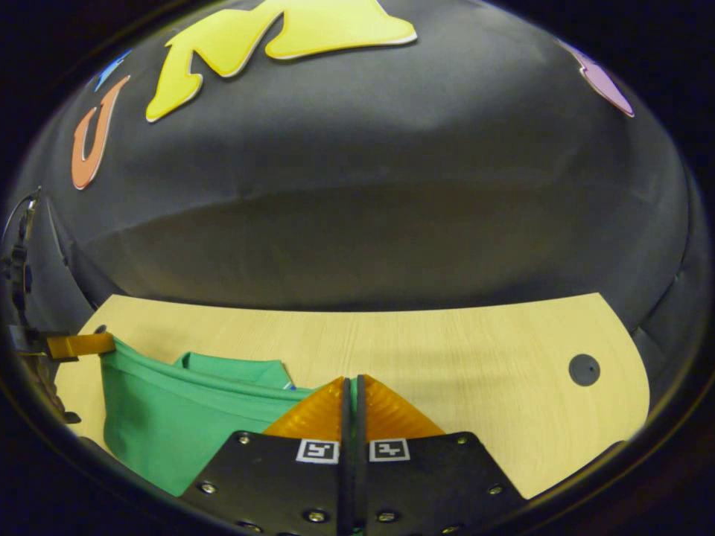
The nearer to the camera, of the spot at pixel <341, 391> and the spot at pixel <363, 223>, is the spot at pixel <341, 391>.
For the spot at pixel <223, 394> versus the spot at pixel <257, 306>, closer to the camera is the spot at pixel <223, 394>.
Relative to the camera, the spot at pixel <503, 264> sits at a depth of 24.1 centimetres.
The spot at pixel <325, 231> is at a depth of 23.6 centimetres.
